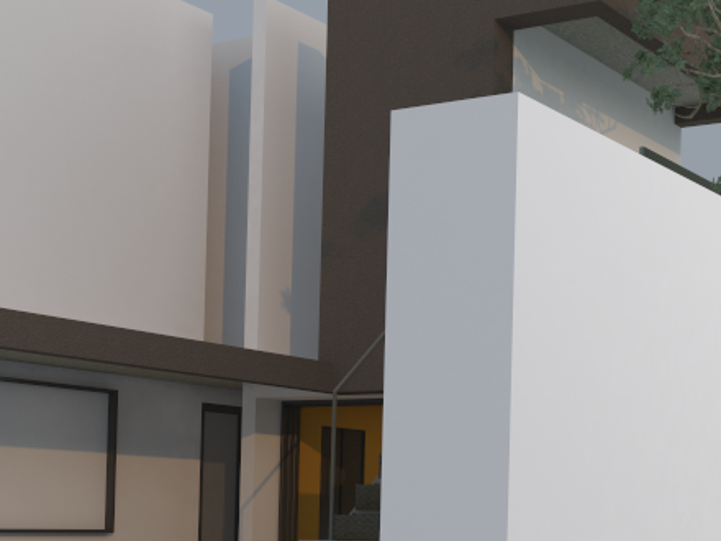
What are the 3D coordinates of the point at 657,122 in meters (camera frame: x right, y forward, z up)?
(2.99, 14.69, 1.50)

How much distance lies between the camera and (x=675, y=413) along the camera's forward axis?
5.37 metres

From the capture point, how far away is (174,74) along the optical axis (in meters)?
14.4

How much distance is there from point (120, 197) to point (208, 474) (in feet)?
9.10

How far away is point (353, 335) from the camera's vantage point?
1270cm

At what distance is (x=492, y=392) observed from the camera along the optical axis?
4.47m

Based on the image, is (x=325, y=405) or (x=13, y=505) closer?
(x=13, y=505)

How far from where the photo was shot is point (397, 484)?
15.2 feet

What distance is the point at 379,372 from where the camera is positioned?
40.9 feet

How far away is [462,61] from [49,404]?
4560 millimetres

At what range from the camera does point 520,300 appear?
4.51 metres

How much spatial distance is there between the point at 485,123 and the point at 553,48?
8.64 meters

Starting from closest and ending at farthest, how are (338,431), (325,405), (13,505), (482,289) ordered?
1. (482,289)
2. (13,505)
3. (325,405)
4. (338,431)

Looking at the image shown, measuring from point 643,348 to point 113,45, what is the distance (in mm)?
9498

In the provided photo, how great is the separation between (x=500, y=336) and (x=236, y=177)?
11.0 metres

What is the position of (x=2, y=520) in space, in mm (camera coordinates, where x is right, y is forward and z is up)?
(-2955, 12300, -2081)

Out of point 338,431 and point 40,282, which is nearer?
point 40,282

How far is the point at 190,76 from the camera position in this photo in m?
14.6

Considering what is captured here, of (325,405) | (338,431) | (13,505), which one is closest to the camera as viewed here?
(13,505)

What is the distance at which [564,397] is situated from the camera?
4.70 meters

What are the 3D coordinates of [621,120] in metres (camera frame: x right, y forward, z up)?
(2.51, 14.05, 1.44)

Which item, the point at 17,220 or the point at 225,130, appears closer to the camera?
the point at 17,220

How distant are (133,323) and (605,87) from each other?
4.89 meters
